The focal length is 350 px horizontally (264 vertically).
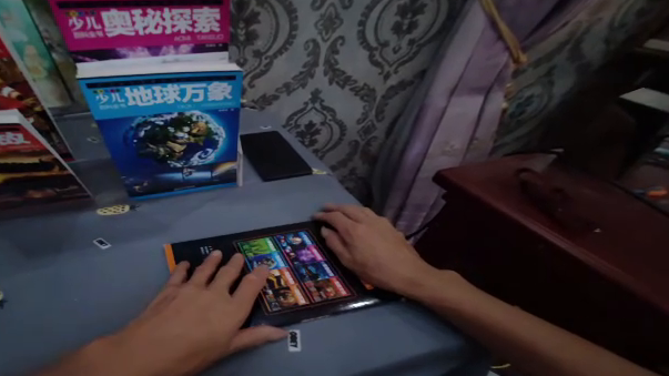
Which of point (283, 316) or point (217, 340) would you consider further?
point (283, 316)

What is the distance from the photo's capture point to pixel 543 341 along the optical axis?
29.0 centimetres

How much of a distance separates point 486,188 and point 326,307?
0.321 m

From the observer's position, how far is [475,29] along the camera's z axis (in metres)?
0.856

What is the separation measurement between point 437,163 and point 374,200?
0.257 m

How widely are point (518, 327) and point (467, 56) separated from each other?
0.773 meters

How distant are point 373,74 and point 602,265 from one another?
64.8 cm

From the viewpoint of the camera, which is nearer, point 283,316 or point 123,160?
point 283,316

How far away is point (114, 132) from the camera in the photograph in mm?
326

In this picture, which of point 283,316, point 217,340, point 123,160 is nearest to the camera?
point 217,340

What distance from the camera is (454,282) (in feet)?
1.095

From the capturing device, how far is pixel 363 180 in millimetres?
1157

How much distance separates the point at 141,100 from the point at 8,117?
0.115 metres

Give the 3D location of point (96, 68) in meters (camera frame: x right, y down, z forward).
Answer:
(-0.212, -0.144, 0.289)

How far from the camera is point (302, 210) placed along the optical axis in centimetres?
43.6

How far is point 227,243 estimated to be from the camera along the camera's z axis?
365mm

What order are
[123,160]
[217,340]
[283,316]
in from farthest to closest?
[123,160], [283,316], [217,340]

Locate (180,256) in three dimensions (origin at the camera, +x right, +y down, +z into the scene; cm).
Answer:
(-15.9, 9.4, 33.3)

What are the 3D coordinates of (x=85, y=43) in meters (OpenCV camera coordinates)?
(-0.216, -0.169, 0.284)

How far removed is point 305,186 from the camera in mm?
481

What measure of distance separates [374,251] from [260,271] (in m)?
0.112

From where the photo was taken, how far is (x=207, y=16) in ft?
1.048
